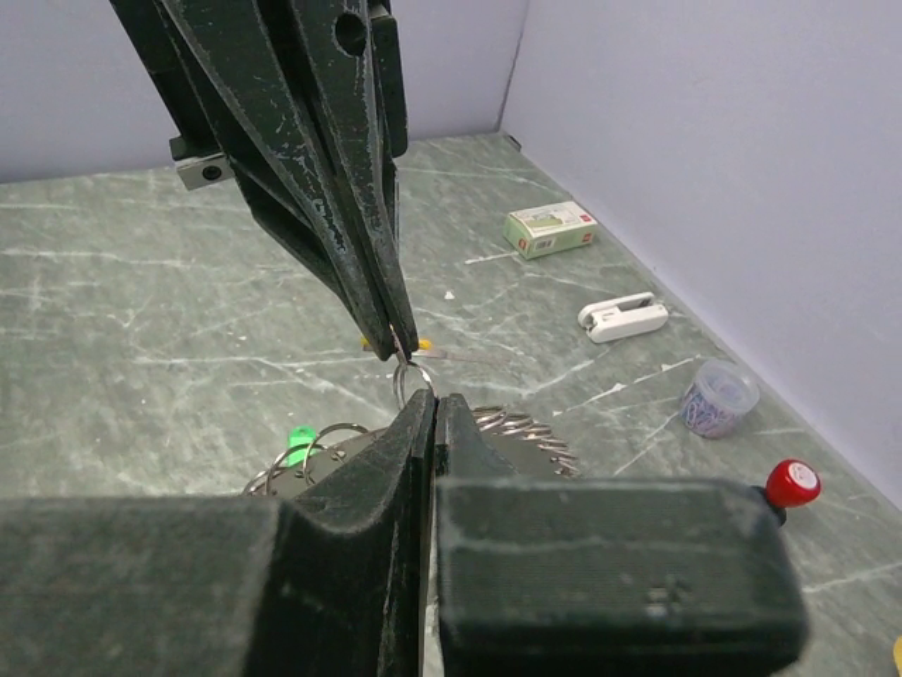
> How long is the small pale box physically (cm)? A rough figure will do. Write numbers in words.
twelve centimetres
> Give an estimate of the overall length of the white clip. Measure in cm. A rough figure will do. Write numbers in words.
ten centimetres
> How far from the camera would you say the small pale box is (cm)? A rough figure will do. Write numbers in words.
sixty-nine centimetres
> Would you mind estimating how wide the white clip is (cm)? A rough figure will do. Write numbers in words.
four centimetres
